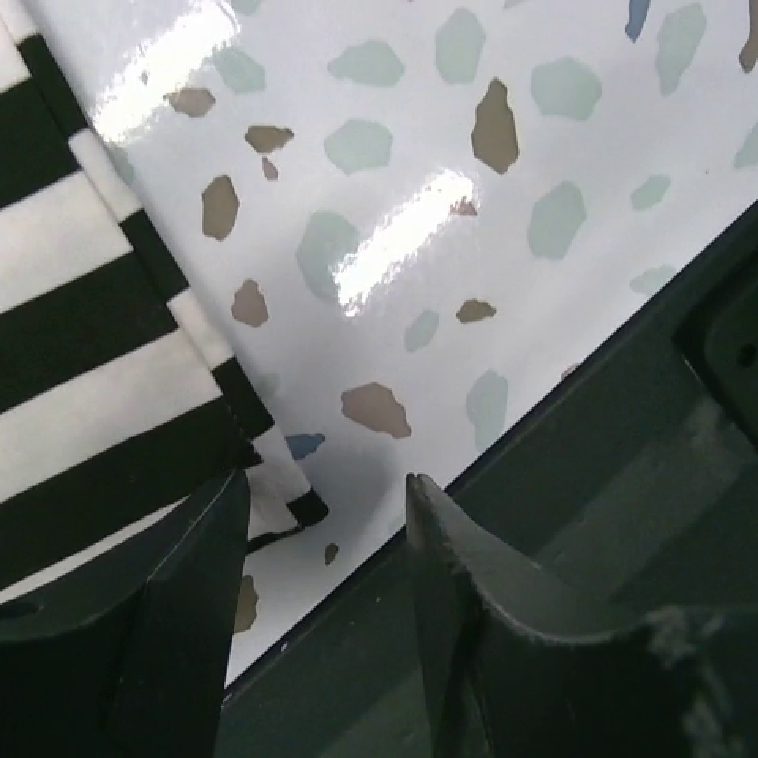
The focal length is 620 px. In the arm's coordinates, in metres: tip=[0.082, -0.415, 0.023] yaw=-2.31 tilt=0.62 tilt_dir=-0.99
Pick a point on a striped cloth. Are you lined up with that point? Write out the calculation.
Striped cloth: at (45, 390)
Where the gripper would land, going straight down: (318, 466)
Offset right in the picture ≈ -0.063 m
Offset up in the picture ≈ 0.023 m
Picture right, in the arm's axes = (cos(yaw), sin(yaw)) = (cos(-2.31), sin(-2.31)) = (-0.674, -0.739)
Picture up, in the arm's axes = (-sin(yaw), cos(yaw)) = (0.739, -0.674)
Move = offset right × picture right + offset up × picture up = -0.063 × (-0.674, -0.739) + 0.023 × (0.739, -0.674) = (0.059, 0.031) m
Target = tip + move = (0.082, -0.415) + (0.059, 0.031) = (0.141, -0.384) m
Length of the move = √(0.059² + 0.031²) = 0.067 m
Lined up (within 0.02 m)? 0.067 ≥ 0.02, so no
